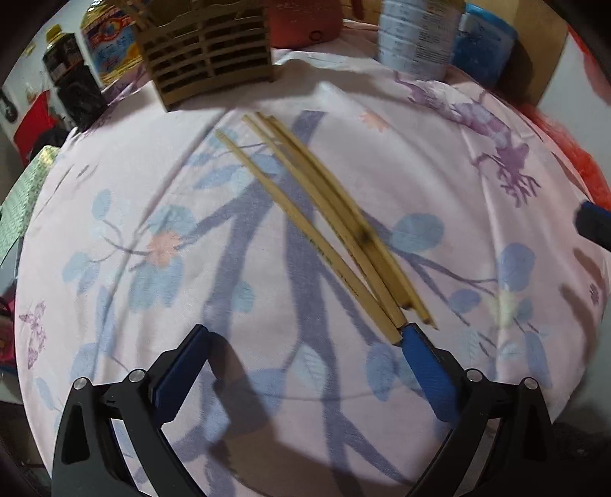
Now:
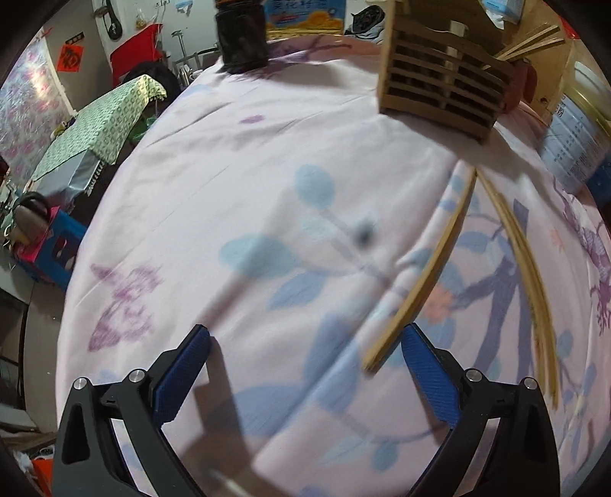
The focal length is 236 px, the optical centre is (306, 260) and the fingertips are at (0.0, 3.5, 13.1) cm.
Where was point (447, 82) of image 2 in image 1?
[203, 52]
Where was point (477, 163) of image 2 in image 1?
[253, 102]
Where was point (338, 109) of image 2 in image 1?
[138, 126]
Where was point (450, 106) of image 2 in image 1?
[221, 68]
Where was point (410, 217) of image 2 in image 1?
[155, 188]
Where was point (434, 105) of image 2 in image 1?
[206, 77]
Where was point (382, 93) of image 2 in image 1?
[160, 96]
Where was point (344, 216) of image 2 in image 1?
[115, 214]
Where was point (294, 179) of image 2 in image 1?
[93, 204]
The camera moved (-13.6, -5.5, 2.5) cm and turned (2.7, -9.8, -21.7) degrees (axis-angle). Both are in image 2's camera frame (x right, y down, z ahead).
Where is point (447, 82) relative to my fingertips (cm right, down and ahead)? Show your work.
In image 1: (203, 52)
Lens distortion: too large to triangulate
Depth: about 15.3 cm
Right of the camera: about 14.2 cm
Down from the camera: about -18.0 cm
Offset = (right, down, depth) - fingertips = (14.2, -18.0, 15.3) - (0.0, 3.5, 13.1) = (14.2, -21.5, 2.2) cm
Between the fingers? no
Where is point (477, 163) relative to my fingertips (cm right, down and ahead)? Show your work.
In image 1: (253, 102)
Lens distortion: too large to triangulate
Depth: about 18.4 cm
Right of the camera: about 18.0 cm
Down from the camera: about -10.2 cm
Offset = (right, down, depth) - fingertips = (18.0, -10.2, 18.4) - (0.0, 3.5, 13.1) = (18.0, -13.7, 5.3) cm
Between the fingers? no
